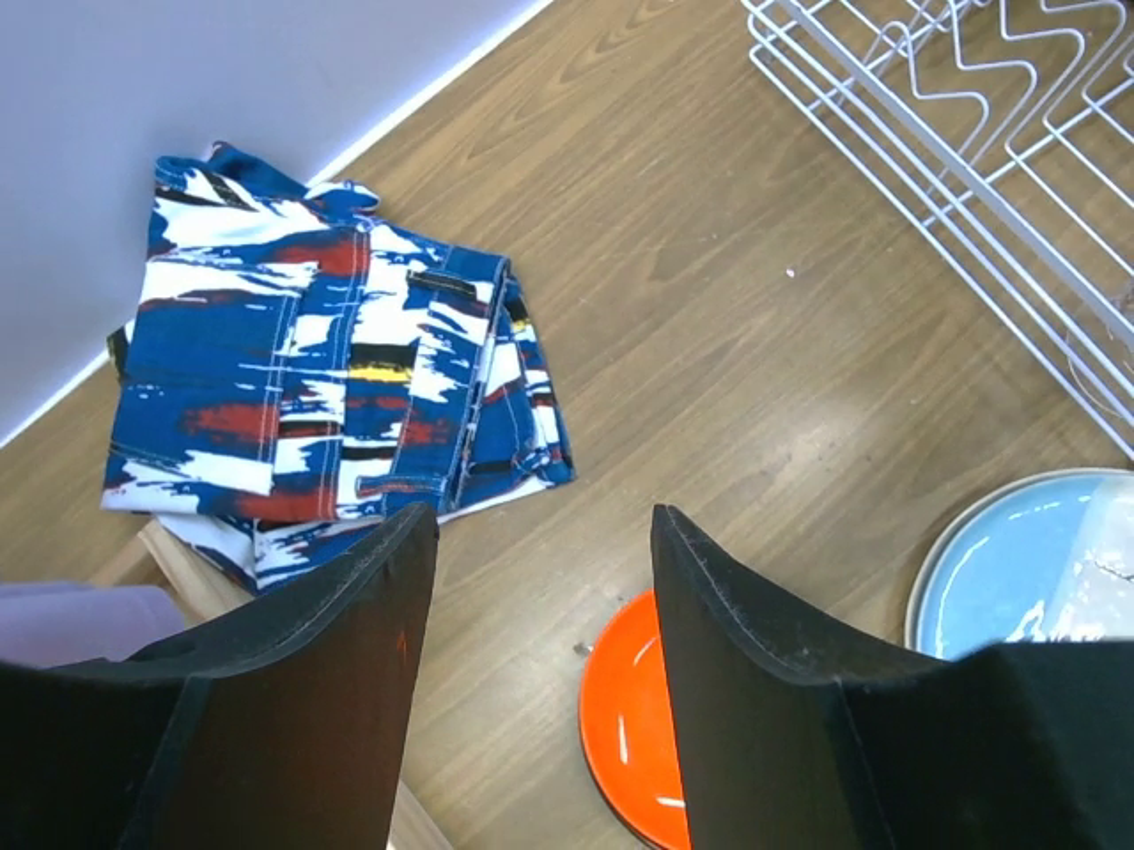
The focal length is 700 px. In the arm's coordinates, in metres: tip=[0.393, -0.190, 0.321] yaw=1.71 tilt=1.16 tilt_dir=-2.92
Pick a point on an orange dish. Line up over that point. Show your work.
Orange dish: at (624, 700)
Spot straight below the gripper: (644, 593)
Error right in the image ≈ -0.013 m
Error up in the image ≈ -0.062 m
Image right, in the arm's axes = (cos(yaw), sin(yaw)) = (cos(1.71), sin(1.71)) = (-0.139, 0.990)
Image up, in the arm's axes = (-sin(yaw), cos(yaw)) = (-0.990, -0.139)
Move = error right × image right + error up × image up = -0.013 × (-0.139, 0.990) + (-0.062) × (-0.990, -0.139) = (0.063, -0.004) m
New position = tip + move = (0.393, -0.190) + (0.063, -0.004) = (0.456, -0.194) m
Distance to move = √(0.063² + (-0.004)²) = 0.063 m
Already lined up (within 0.02 m)? 0.063 ≥ 0.02, so no
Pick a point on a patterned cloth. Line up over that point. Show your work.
Patterned cloth: at (332, 367)
Spot straight below the gripper: (644, 593)
Error right in the image ≈ -0.192 m
Error up in the image ≈ 0.139 m
Image right, in the arm's axes = (cos(yaw), sin(yaw)) = (cos(1.71), sin(1.71)) = (-0.139, 0.990)
Image up, in the arm's axes = (-sin(yaw), cos(yaw)) = (-0.990, -0.139)
Move = error right × image right + error up × image up = -0.192 × (-0.139, 0.990) + 0.139 × (-0.990, -0.139) = (-0.111, -0.209) m
New position = tip + move = (0.393, -0.190) + (-0.111, -0.209) = (0.282, -0.399) m
Distance to move = √((-0.111)² + (-0.209)²) = 0.237 m
Already lined up (within 0.02 m)? 0.237 ≥ 0.02, so no
